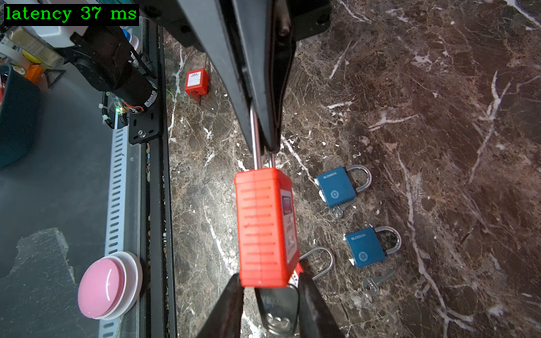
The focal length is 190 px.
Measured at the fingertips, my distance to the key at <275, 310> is 1.2 cm.
